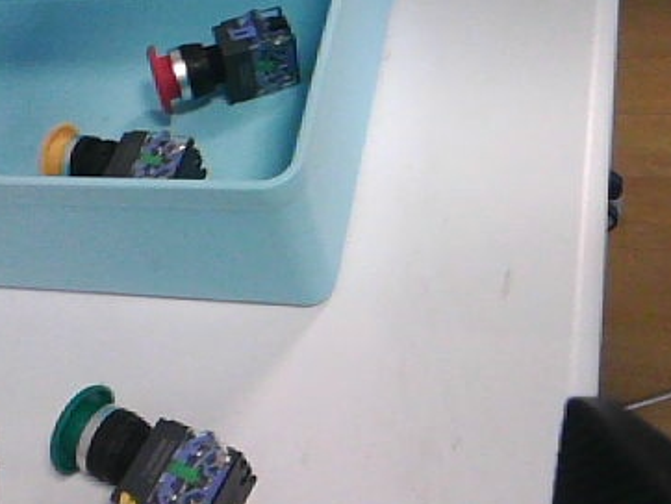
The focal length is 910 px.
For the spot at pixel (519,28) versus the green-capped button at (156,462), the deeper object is the spot at pixel (519,28).
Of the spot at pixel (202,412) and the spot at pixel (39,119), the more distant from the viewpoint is the spot at pixel (39,119).
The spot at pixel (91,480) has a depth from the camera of 0.379 metres.
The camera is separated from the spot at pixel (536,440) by 0.355 metres.
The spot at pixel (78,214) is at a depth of 0.366 metres.
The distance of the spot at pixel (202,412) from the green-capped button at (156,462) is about 0.039 metres.
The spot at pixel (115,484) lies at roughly 0.360 metres from the camera.
